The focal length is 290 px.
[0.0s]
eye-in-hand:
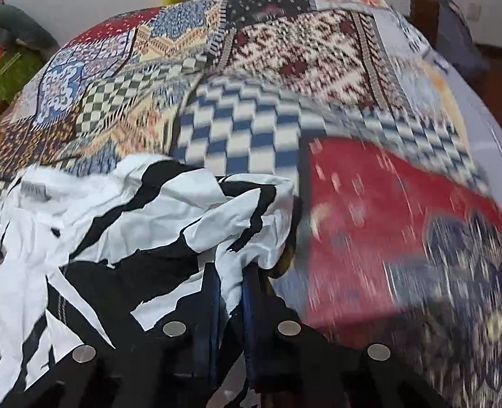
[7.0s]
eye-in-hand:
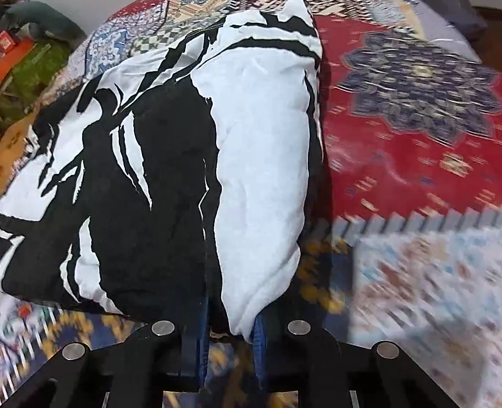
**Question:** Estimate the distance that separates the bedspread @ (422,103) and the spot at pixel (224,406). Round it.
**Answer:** approx. 20 centimetres

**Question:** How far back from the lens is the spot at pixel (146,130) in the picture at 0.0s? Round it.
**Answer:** approx. 23 centimetres

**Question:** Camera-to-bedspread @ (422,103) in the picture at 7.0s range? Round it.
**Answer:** approx. 15 centimetres

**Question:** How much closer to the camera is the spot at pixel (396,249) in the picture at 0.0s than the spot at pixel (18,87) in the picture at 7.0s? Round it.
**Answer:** 96 centimetres

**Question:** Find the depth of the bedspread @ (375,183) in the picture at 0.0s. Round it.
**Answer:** approx. 14 centimetres

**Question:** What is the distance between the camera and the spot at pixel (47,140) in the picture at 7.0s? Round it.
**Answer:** approx. 25 centimetres

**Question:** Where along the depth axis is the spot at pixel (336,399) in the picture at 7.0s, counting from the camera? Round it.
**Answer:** approx. 5 centimetres

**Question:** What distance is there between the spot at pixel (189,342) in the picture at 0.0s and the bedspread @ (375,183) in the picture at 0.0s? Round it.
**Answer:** approx. 11 centimetres

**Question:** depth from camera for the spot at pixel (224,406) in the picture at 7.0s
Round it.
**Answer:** approx. 11 centimetres

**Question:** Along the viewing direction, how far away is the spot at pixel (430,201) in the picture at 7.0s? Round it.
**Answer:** approx. 12 centimetres

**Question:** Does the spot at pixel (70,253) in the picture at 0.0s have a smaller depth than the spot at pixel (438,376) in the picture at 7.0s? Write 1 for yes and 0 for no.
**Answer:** 0

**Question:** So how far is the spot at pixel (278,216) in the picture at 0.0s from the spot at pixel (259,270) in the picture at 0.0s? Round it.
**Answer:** approx. 3 centimetres

